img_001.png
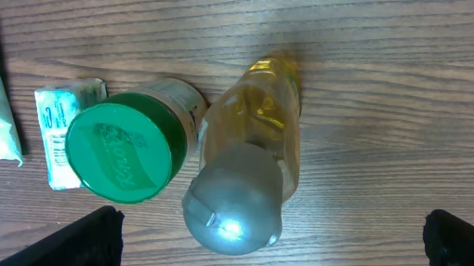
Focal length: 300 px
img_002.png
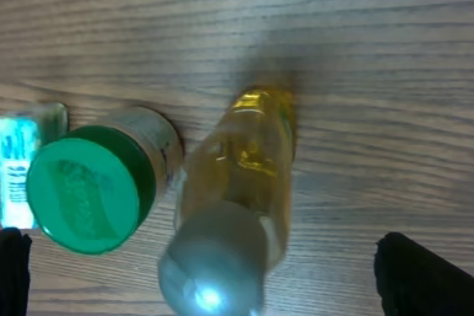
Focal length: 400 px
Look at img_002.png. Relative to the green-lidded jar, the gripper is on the right.
